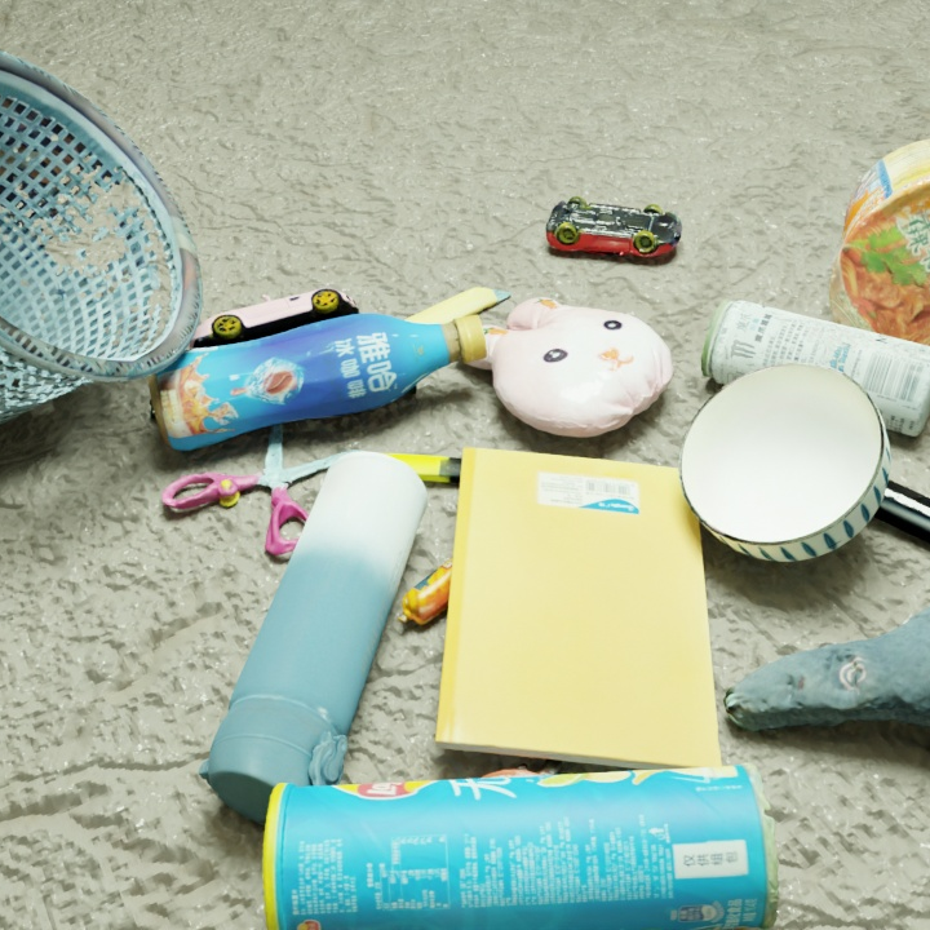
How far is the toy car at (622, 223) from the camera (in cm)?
93.5
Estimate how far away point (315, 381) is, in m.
0.753
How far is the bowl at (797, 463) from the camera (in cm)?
68.7
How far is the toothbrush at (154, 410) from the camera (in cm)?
82.0
